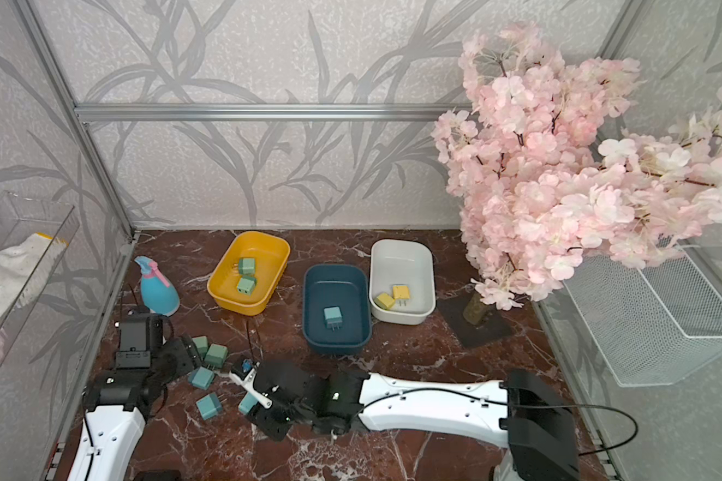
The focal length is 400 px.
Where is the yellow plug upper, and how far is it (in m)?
(401, 293), 1.051 m
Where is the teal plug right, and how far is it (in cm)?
(333, 317), 99.9 cm
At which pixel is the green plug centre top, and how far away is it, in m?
(245, 285), 1.064 m
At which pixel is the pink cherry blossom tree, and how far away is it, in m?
(541, 190), 0.535 m
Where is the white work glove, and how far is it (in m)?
(12, 277), 0.694 m
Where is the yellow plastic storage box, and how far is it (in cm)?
(243, 281), 108.0 cm
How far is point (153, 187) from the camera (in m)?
1.152
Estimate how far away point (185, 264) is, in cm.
115.5
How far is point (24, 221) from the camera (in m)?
0.827
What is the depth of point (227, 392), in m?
0.907
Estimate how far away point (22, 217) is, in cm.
80.7
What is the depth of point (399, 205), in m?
1.223
